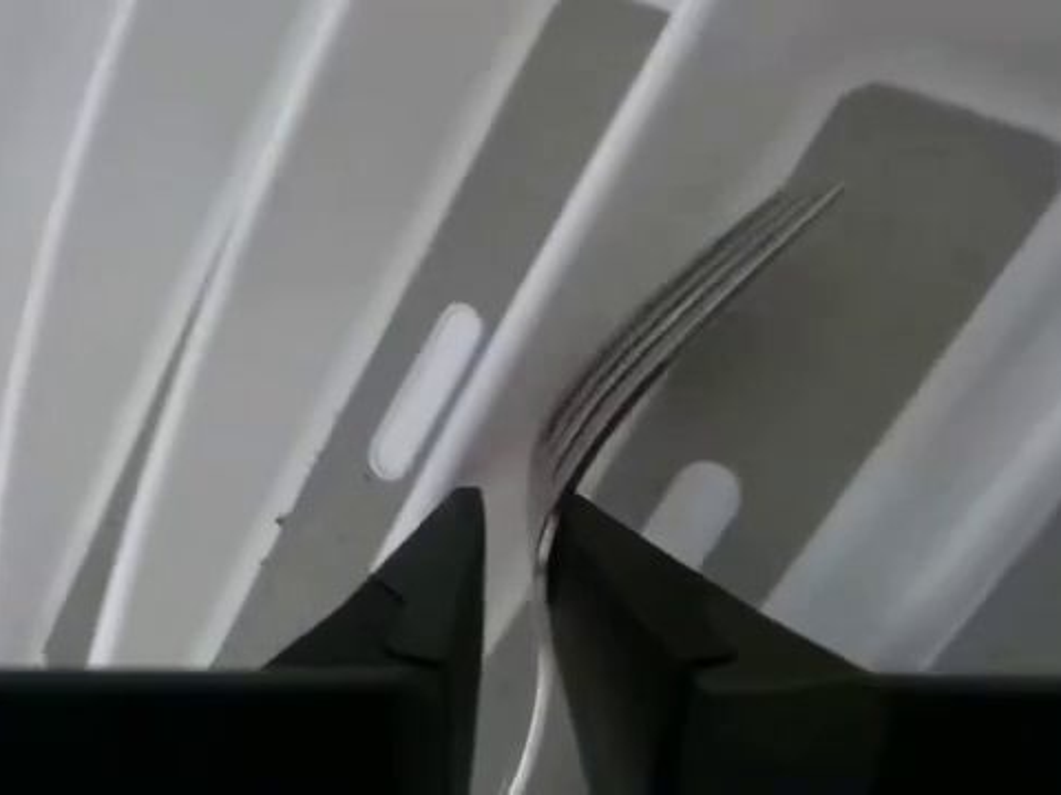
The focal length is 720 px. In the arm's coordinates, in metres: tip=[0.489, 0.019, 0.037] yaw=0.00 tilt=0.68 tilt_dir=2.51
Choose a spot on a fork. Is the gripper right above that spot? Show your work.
Fork: pixel (688, 301)
Spot straight below the gripper: (597, 502)
Offset right in the image: about 0.019 m
Offset up in the image: about 0.035 m
Image right, in the arm's axes = (cos(yaw), sin(yaw)) = (cos(0.00), sin(0.00)) = (1.000, 0.000)
Image up, in the arm's axes = (-sin(yaw), cos(yaw)) = (0.000, 1.000)
Move = offset right * image right + offset up * image up = 0.019 * (1.000, 0.000) + 0.035 * (0.000, 1.000) = (0.019, 0.035) m
Goal = tip + move = (0.489, 0.019) + (0.019, 0.035) = (0.508, 0.054) m
Distance to move = sqrt(0.019^2 + 0.035^2) = 0.040 m
Lined up (within 0.02 m)? 0.040 >= 0.02, so no
